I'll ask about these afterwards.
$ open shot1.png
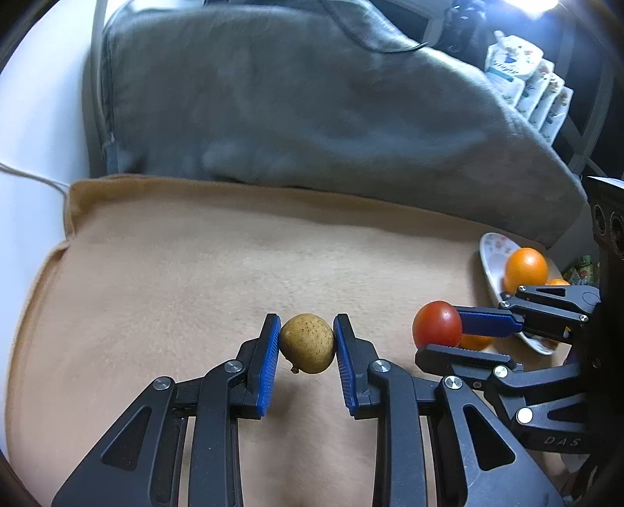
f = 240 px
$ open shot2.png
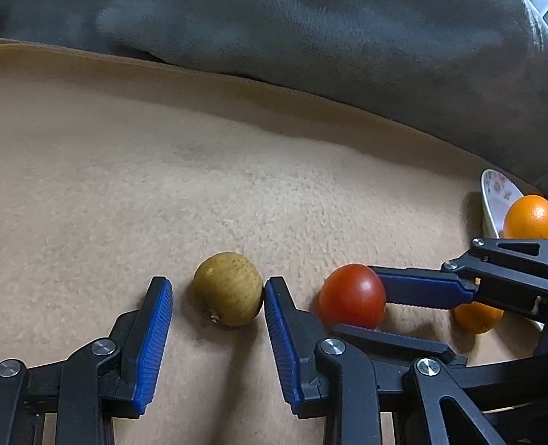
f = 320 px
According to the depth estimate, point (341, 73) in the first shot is 14.4 cm from the camera.
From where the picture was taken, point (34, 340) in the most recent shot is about 8.5 cm away.
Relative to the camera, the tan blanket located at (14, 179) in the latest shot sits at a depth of 10.8 cm.
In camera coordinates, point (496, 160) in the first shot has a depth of 19.4 cm.
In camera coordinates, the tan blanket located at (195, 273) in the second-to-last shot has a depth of 16.3 cm.
